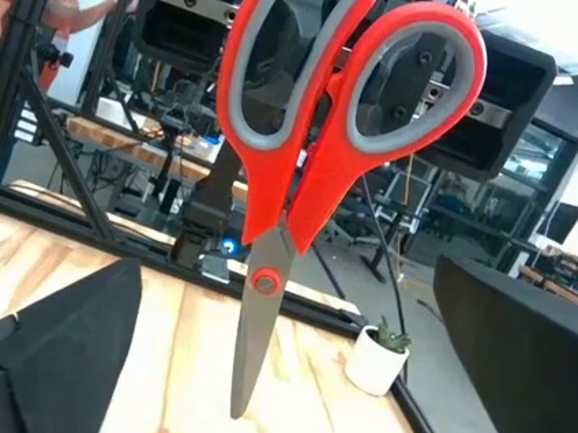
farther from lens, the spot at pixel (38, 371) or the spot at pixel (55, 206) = spot at pixel (55, 206)
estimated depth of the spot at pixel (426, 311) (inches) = 174
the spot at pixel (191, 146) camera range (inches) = 70
